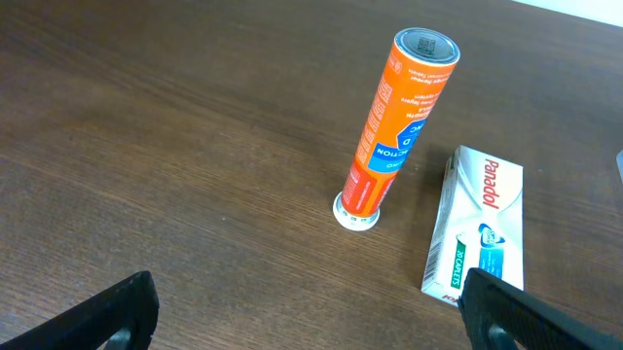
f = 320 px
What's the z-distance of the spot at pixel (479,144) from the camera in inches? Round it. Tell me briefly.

About 12 inches from the camera.

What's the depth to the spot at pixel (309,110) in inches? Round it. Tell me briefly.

12 inches, roughly.

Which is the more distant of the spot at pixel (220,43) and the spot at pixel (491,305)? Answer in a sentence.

The spot at pixel (220,43) lies farther out.

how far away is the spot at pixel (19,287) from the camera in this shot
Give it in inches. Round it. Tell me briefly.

Around 7 inches.

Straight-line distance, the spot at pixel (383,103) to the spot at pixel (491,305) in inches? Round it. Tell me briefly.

Around 4 inches.

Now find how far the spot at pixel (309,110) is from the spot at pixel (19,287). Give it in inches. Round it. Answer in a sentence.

It comes to 10 inches.

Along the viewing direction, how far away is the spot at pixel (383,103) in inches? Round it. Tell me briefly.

6 inches or so.

